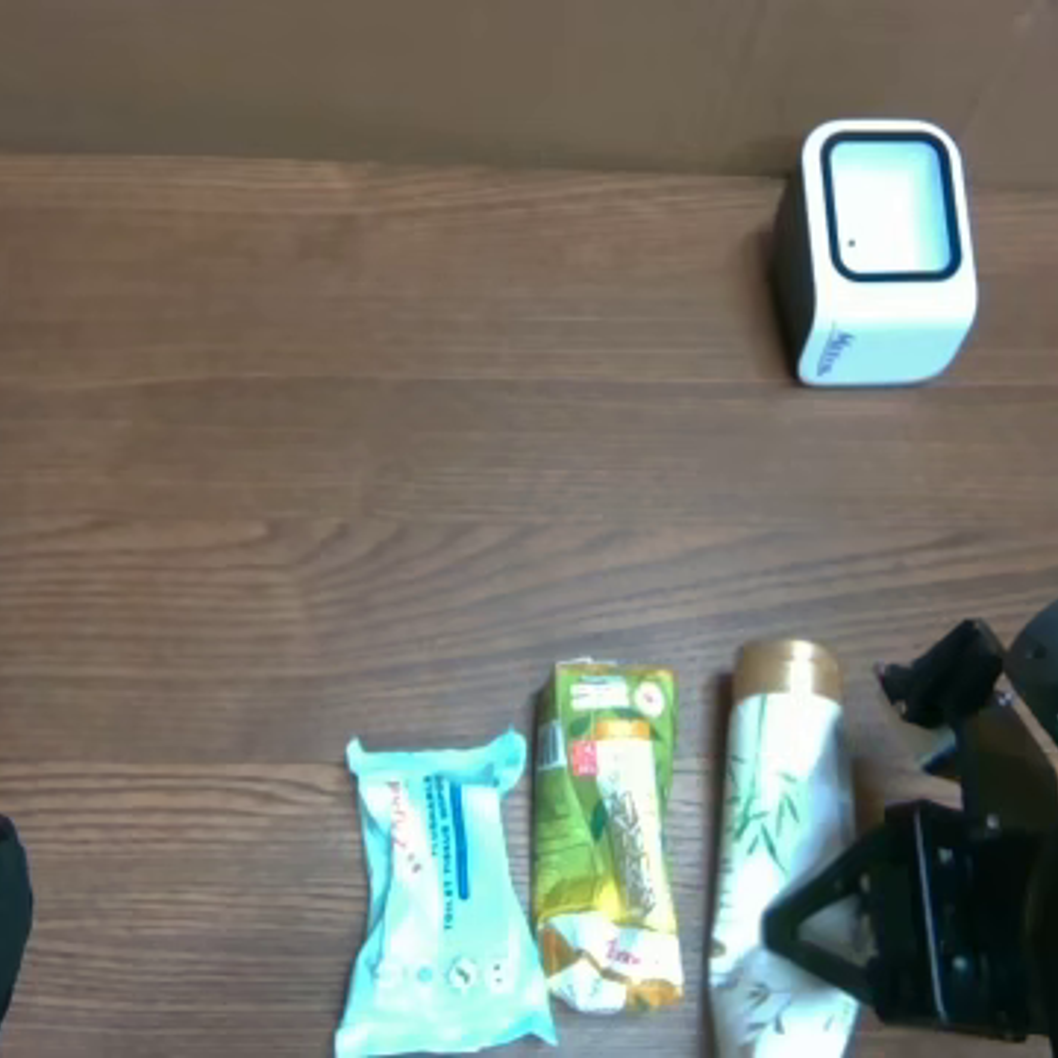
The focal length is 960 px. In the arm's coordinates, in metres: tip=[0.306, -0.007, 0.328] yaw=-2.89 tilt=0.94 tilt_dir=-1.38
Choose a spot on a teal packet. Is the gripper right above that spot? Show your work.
Teal packet: at (445, 997)
Where the gripper would land: (445, 986)
Gap right in the image ≈ 0.000 m
Gap up in the image ≈ -0.004 m
Image right, in the arm's axes = (cos(yaw), sin(yaw)) = (cos(-2.89), sin(-2.89)) = (-0.969, -0.249)
Image up, in the arm's axes = (-sin(yaw), cos(yaw)) = (0.249, -0.969)
Move = gap right × image right + gap up × image up = 0.000 × (-0.969, -0.249) + (-0.004) × (0.249, -0.969) = (-0.001, 0.004) m
New position = tip + move = (0.306, -0.007) + (-0.001, 0.004) = (0.305, -0.003) m
Length of the move = √((-0.001)² + 0.004²) = 0.004 m
Lined up (within 0.02 m)? 0.004 < 0.02, so yes
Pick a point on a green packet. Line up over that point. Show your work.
Green packet: at (609, 706)
Where the gripper would land: (445, 986)
Gap right in the image ≈ 0.064 m
Gap up in the image ≈ 0.105 m
Image right, in the arm's axes = (cos(yaw), sin(yaw)) = (cos(-2.89), sin(-2.89)) = (-0.969, -0.249)
Image up, in the arm's axes = (-sin(yaw), cos(yaw)) = (0.249, -0.969)
Move = gap right × image right + gap up × image up = 0.064 × (-0.969, -0.249) + 0.105 × (0.249, -0.969) = (-0.036, -0.118) m
New position = tip + move = (0.306, -0.007) + (-0.036, -0.118) = (0.270, -0.125) m
Length of the move = √((-0.036)² + (-0.118)²) = 0.123 m
Lined up before moving (within 0.02 m)? 0.123 ≥ 0.02, so no
